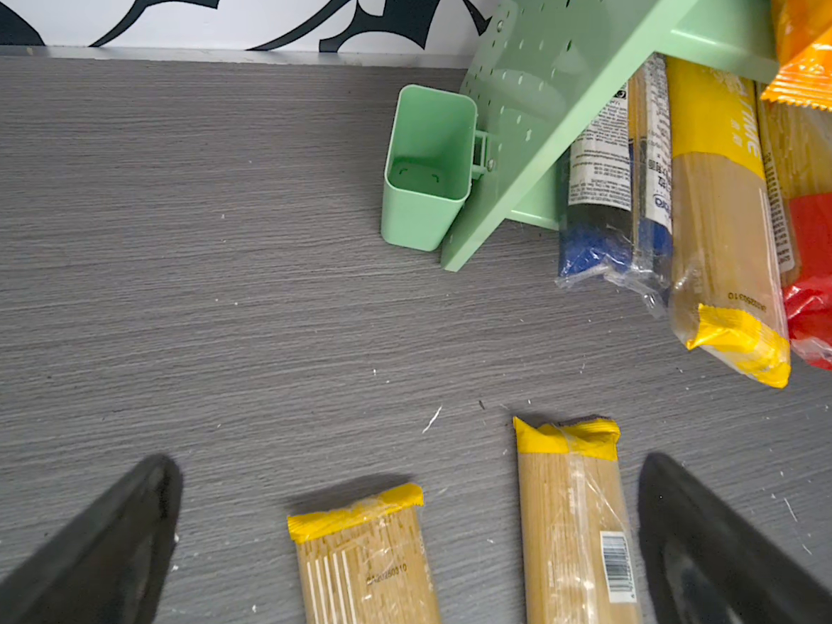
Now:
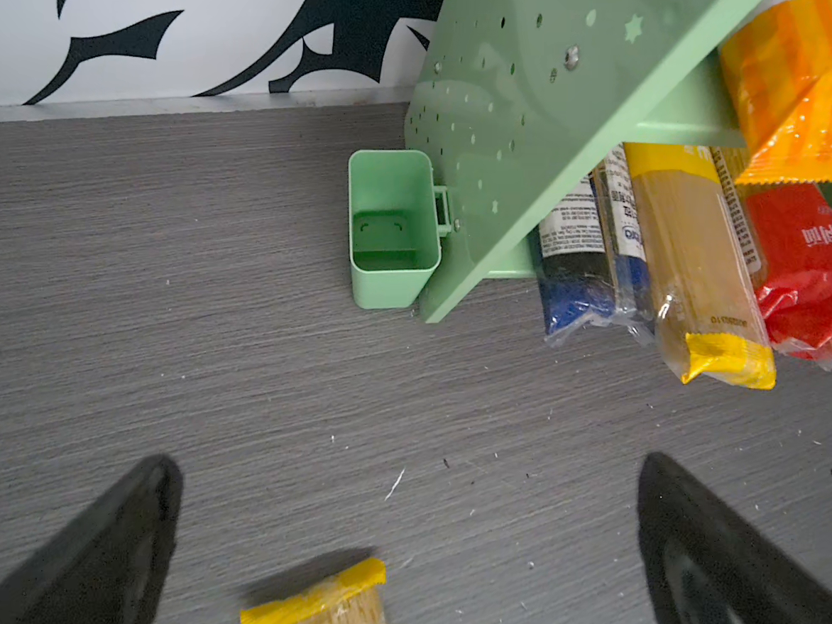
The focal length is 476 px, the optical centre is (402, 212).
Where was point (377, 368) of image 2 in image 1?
[417, 312]
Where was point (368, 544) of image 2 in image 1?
[406, 471]
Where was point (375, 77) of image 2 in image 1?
[420, 42]
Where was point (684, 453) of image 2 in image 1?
[712, 416]
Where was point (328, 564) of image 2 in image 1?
[367, 485]
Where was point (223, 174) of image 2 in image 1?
[276, 121]
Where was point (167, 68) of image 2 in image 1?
[226, 19]
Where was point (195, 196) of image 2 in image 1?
[249, 140]
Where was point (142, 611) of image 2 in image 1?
on the gripper
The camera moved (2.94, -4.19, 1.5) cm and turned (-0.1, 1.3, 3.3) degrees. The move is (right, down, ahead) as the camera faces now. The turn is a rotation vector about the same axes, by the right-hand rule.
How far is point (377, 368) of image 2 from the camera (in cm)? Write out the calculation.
In image 1: (417, 312)
Lens distortion: small, but non-square pixels can throw off triangulation
Depth ≈ 39.3 cm
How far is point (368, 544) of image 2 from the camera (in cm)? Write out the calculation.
In image 1: (406, 471)
Lens distortion: small, but non-square pixels can throw off triangulation
Depth ≈ 33.9 cm
